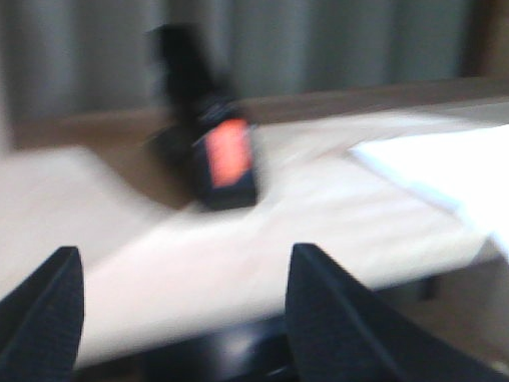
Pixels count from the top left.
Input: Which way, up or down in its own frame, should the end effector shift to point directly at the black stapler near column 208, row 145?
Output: Go down.
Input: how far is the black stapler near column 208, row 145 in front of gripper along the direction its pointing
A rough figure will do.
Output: Roughly 6 inches ahead of the tips.
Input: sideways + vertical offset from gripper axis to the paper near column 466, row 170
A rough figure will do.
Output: Move 8 inches right and 3 inches down.
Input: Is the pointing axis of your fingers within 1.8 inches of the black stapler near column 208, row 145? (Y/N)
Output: Y.
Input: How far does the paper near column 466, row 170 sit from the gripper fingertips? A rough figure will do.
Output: approx 12 inches
